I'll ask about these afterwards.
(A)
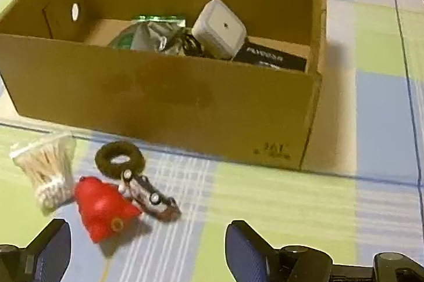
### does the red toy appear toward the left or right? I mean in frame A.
left

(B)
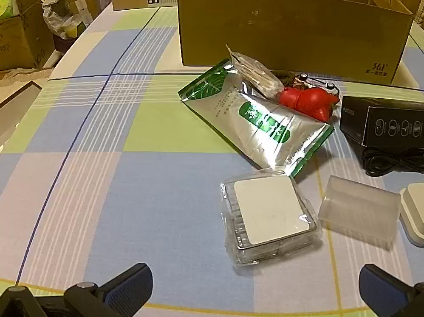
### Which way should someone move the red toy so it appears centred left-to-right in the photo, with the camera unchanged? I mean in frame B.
left

